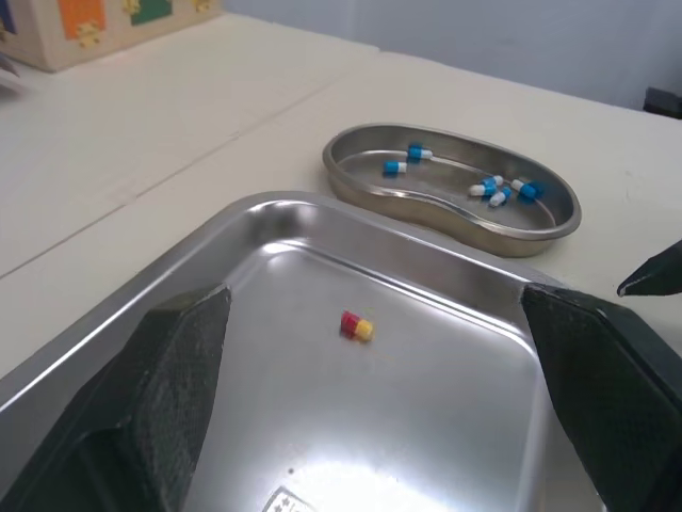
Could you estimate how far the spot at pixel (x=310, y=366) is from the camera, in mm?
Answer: Somewhere near 196 millimeters.
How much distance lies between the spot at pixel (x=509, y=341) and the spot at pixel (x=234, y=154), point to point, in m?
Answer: Estimated: 0.252 meters.
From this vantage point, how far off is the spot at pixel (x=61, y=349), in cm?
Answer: The depth is 16.4 centimeters.
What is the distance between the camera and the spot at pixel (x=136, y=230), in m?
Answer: Its depth is about 0.262 meters.
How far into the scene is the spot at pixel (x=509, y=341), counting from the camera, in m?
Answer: Its depth is about 0.217 meters.
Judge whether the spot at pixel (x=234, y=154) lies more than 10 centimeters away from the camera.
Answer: yes
